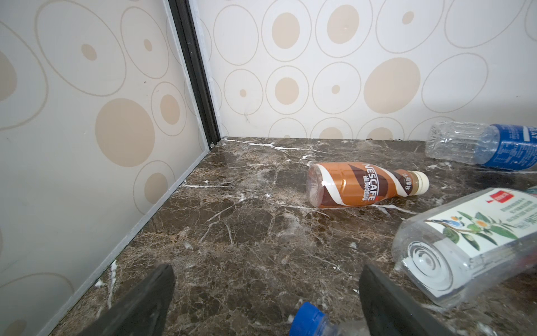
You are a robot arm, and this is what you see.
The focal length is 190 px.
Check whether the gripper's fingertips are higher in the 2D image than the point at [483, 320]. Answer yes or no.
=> Yes
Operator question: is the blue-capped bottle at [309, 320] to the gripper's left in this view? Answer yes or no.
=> No
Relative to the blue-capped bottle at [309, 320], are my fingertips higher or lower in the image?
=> Higher
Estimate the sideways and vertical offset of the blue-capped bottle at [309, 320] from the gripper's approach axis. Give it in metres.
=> right by 0.033 and down by 0.071
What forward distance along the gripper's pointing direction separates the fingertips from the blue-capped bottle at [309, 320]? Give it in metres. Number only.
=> 0.016
